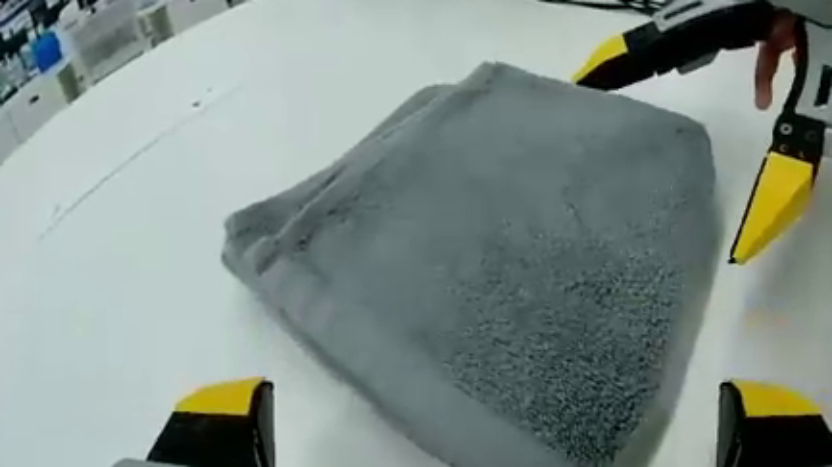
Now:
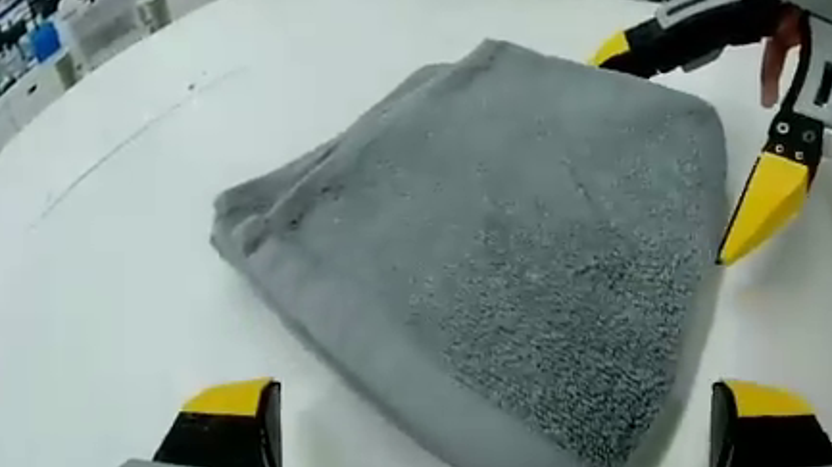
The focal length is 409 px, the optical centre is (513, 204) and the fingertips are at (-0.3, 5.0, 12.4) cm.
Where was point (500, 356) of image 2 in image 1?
[496, 365]
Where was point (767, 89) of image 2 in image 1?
[761, 91]
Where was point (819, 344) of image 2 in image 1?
[808, 349]
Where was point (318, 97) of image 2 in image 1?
[319, 117]
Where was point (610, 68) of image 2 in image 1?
[603, 87]
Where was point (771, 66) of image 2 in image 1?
[765, 69]
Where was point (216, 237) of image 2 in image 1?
[227, 255]
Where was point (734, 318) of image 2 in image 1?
[722, 326]
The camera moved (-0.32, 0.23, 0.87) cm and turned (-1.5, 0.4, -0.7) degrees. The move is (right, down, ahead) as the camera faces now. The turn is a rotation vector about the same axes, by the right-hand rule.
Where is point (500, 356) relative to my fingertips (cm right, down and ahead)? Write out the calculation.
In image 1: (496, 365)
Lens distortion: small
With the camera's turn undone = (496, 365) rotated by (1.5, -0.4, 0.7) degrees = (491, 353)
Parallax in x = 491 − 500 = -9 px, too small to triangulate
Depth by eye ≈ 10.9 cm
Right of the camera ≈ -0.3 cm
Down from the camera ≈ 4.2 cm
From the fingertips = (right, down, depth) − fingertips = (-0.3, 4.2, 10.9) − (-0.3, 5.0, 12.4) = (0.0, -0.8, -1.5) cm
Between the fingers? yes
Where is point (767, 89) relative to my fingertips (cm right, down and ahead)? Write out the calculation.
In image 1: (761, 91)
Lens distortion: too large to triangulate
Depth by eye ≈ 21.0 cm
Right of the camera ≈ 15.8 cm
Down from the camera ≈ -7.1 cm
From the fingertips = (right, down, depth) − fingertips = (15.8, -7.1, 21.0) − (-0.3, 5.0, 12.4) = (16.1, -12.1, 8.6) cm
Between the fingers? no
